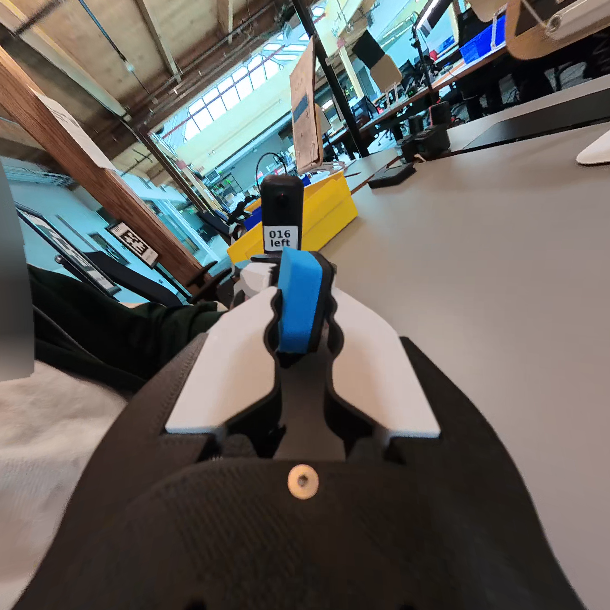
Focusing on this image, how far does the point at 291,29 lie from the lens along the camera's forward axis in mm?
4745

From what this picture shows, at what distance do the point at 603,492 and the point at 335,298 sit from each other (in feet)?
0.485

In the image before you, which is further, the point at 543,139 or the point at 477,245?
the point at 543,139

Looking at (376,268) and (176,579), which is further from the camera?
(376,268)

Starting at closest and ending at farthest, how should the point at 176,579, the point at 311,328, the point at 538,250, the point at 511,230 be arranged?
the point at 176,579
the point at 311,328
the point at 538,250
the point at 511,230

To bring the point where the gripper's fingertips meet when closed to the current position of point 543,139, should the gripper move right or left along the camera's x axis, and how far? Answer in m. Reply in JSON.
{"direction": "right", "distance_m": 0.353}

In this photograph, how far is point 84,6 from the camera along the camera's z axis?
277.5cm

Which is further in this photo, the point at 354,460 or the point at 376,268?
the point at 376,268

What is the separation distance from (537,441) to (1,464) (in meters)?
0.328

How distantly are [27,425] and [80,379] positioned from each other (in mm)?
67

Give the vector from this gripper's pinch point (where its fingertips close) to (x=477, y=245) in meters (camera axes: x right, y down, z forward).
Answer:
(0.193, -0.060, 0.141)

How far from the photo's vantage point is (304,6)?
4.083 feet

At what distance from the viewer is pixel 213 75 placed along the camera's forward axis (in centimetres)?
490.4

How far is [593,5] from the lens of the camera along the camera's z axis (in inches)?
7.95

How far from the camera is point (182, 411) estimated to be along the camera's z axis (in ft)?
0.220

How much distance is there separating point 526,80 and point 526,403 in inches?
84.72

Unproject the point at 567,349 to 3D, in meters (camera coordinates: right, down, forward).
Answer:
(0.167, 0.029, 0.163)

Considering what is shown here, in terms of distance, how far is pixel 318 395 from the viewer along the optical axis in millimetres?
255

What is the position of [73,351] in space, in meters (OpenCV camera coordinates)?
(-0.243, 0.049, 0.268)

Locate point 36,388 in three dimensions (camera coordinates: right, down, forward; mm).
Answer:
(-229, 71, 218)

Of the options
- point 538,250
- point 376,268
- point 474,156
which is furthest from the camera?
point 474,156

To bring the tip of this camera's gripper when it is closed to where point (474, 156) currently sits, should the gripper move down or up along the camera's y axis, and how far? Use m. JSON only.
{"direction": "up", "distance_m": 0.271}

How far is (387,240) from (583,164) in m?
0.227

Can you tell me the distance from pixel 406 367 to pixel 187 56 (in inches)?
269.62

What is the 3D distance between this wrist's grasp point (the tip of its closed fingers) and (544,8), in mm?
357

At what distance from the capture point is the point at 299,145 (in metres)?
1.312

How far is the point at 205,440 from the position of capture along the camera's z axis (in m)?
0.061
